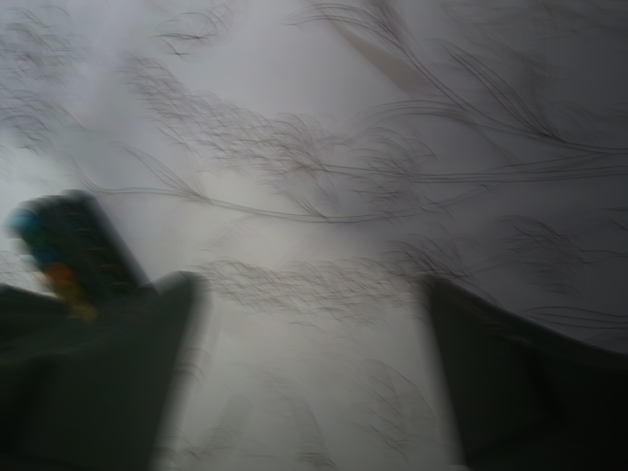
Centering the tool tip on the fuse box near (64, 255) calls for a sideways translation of 157 mm to the left.
